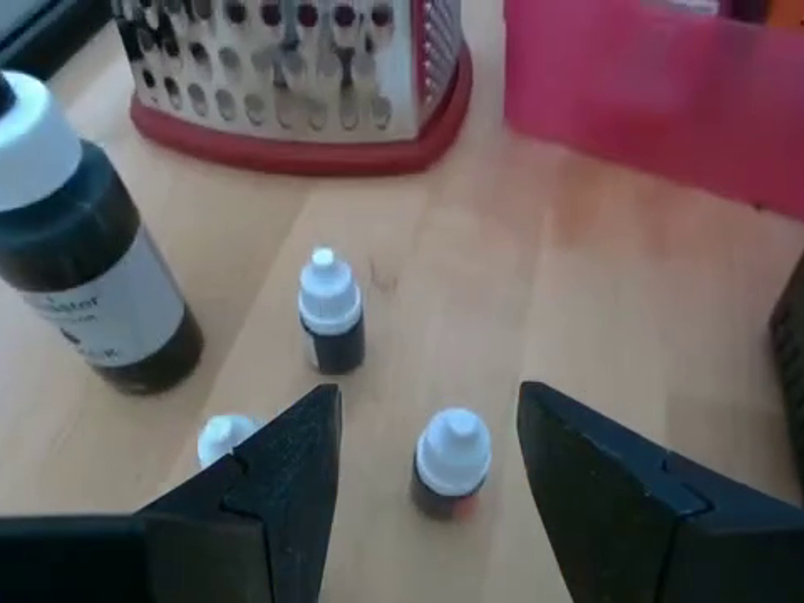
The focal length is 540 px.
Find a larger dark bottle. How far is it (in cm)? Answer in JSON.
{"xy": [46, 216], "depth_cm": 11.3}
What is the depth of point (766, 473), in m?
0.153
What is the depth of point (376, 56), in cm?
19.3
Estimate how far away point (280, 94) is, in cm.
20.6
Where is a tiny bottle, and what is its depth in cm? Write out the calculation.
Location: (329, 298)
Opposite edges: (300, 313), (362, 309)
Size in pixels = √((362 - 300)² + (313 - 309)²) = 62 px
True size ≈ 1.7 cm
Distance from the camera = focal length × true size / size in pixels = 540 × 1.7 / 62 = 14.8 cm
